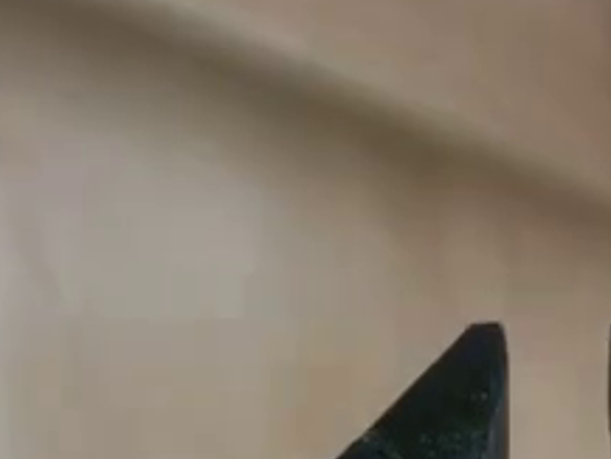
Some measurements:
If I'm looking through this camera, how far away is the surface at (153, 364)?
19.1 cm
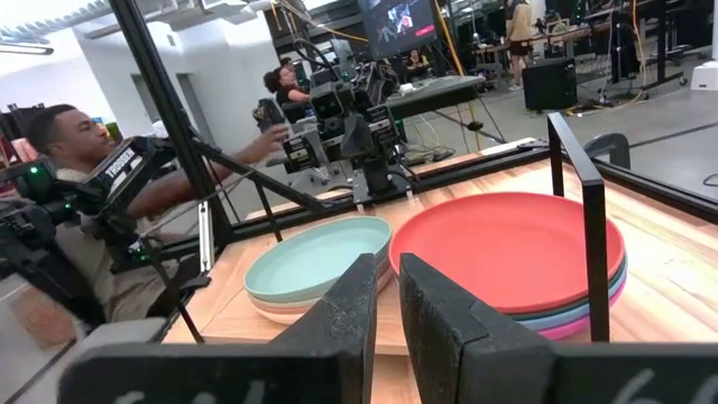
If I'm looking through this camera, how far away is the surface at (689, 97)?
349.5 cm
